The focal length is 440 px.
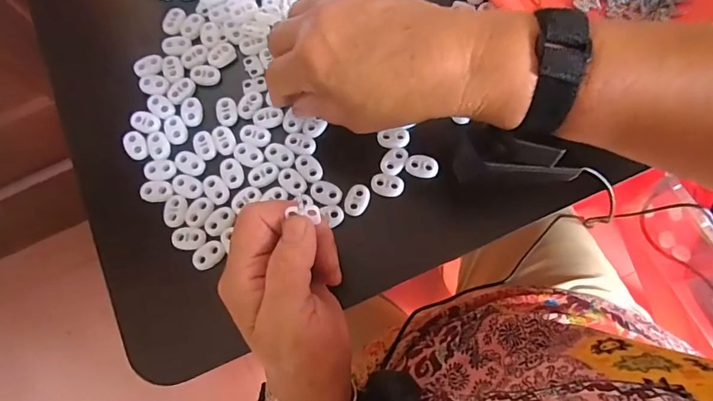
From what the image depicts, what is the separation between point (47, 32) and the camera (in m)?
0.371

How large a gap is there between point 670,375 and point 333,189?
21.3 cm

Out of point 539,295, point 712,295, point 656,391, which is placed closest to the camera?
point 656,391

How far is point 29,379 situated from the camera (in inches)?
45.74

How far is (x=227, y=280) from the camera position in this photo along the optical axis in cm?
22.8

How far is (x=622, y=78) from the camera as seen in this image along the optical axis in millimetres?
216

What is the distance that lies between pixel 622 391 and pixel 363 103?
190 mm

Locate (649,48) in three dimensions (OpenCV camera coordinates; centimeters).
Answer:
(14.3, -7.4, 21.5)

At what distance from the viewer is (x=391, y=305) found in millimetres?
558

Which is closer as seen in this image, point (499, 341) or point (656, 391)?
point (656, 391)

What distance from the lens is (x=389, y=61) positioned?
0.226m

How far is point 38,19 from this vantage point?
361 millimetres

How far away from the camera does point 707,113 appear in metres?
0.210

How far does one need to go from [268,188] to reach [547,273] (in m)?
0.339

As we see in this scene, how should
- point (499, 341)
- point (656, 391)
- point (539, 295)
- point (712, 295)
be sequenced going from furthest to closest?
1. point (712, 295)
2. point (539, 295)
3. point (499, 341)
4. point (656, 391)

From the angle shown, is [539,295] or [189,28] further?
[539,295]

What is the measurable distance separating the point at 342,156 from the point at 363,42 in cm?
12.6

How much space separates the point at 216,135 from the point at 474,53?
0.629 ft

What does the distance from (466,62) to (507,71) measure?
0.021m

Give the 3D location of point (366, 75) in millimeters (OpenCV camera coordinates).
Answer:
(5, -65, 230)

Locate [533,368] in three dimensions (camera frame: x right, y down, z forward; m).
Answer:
(0.109, 0.104, 0.273)

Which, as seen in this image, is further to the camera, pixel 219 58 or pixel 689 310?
pixel 689 310

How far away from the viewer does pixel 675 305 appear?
0.573 metres
